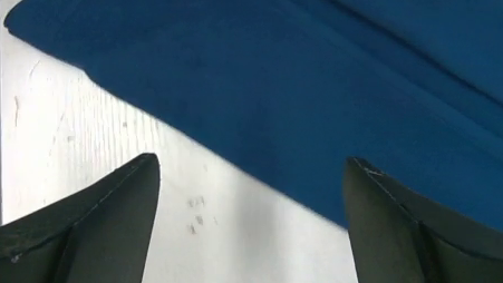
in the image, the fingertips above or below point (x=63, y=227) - Above.
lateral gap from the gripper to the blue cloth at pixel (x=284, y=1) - 0.019 m to the right.
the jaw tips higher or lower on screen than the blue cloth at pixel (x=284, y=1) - Lower.
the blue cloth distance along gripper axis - 0.144 m.
